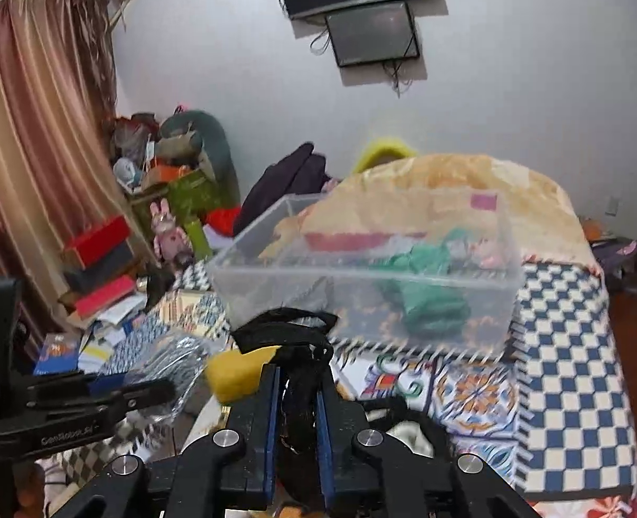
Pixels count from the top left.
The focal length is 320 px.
> Does the spot at pixel (374,461) appear deeper in the image than the spot at pixel (106,345)?
nope
> Tell me the distance between the spot at pixel (106,345) and the spot at pixel (331,127). (Unit: centimeters) Round it. Tell me briefly.
roughly 142 centimetres
> camera to the spot at pixel (240,501) distance pls
(Unit: centimeters) Round it. Answer in a sentence.
The camera is 6 centimetres from the spot at pixel (240,501).
> Tell me by how much the spot at pixel (331,127) is farther from the camera than the spot at pixel (450,264). (Unit: centimeters) Round it. Tell me briefly.
Something like 128 centimetres.
